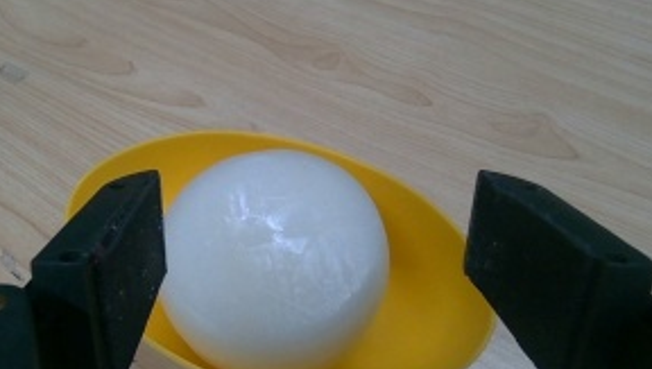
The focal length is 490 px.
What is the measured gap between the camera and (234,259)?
0.125m

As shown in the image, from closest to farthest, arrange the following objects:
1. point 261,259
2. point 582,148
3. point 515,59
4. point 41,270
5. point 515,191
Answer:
point 41,270 → point 515,191 → point 261,259 → point 582,148 → point 515,59

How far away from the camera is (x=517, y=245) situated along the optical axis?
89 mm

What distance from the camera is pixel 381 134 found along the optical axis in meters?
0.234

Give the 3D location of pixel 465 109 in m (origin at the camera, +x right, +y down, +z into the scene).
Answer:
(0.065, -0.036, 0.243)

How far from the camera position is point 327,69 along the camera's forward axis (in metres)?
0.259

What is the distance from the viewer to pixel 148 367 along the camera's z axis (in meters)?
0.172

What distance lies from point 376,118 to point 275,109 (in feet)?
0.163

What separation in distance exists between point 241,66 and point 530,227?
0.672ft

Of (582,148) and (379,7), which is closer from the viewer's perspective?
(582,148)

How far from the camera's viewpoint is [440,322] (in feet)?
0.461

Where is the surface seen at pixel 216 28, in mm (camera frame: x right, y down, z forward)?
(-64, -90, 279)

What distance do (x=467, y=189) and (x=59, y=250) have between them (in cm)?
18.0

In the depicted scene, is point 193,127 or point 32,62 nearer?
point 193,127

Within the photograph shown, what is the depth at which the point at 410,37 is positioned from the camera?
0.272 m

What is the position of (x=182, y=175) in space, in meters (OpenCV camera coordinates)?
(-0.049, -0.003, 0.164)

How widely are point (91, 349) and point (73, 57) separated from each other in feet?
0.818

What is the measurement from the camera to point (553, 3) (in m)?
0.286

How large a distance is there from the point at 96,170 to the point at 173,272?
0.169 ft

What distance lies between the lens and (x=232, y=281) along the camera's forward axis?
12.3cm

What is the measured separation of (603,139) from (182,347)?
20.3 centimetres

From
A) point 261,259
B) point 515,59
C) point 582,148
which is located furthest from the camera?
point 515,59

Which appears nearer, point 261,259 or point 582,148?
point 261,259
